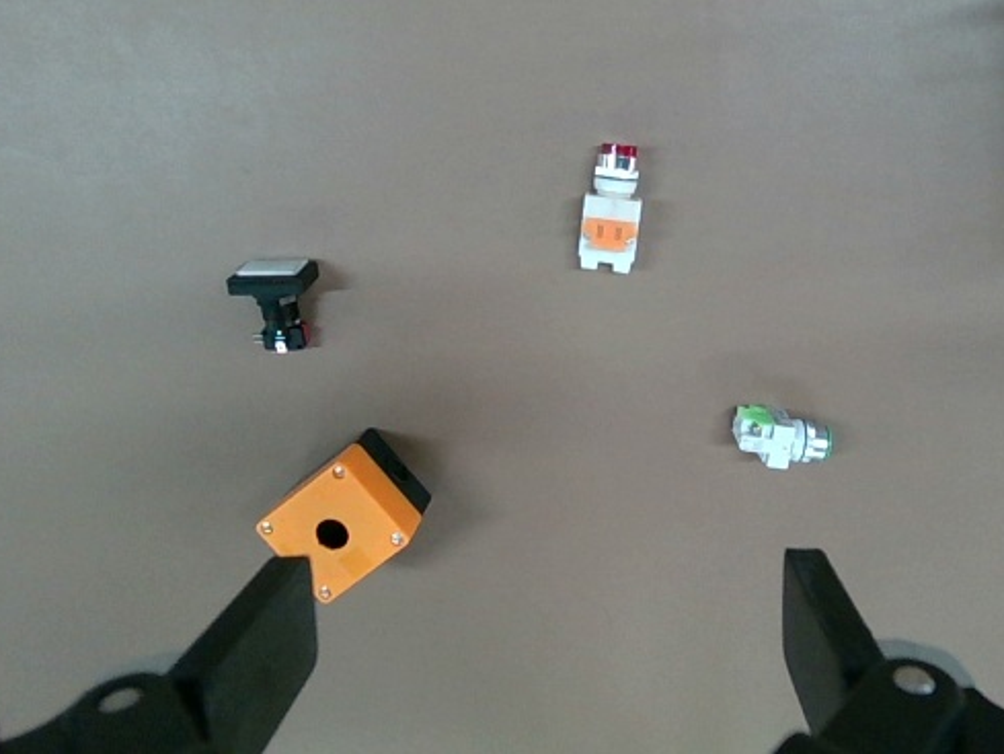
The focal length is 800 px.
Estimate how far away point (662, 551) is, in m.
0.583
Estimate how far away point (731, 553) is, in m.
0.581
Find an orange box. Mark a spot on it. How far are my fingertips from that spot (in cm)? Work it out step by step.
Where the fingertips would meet: at (553, 570), depth ≈ 16.4 cm
Orange box: at (354, 516), depth ≈ 51.4 cm
Forward = object depth − fingertip depth = 51.4 − 16.4 = 35.0 cm
Right of the fingertips ≈ -15.2 cm
Down from the fingertips ≈ 9.8 cm
Straight-line distance = √(forward² + right² + down²) = √(35.0² + (-15.2)² + 9.8²) = 39.4 cm
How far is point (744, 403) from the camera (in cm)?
56.0
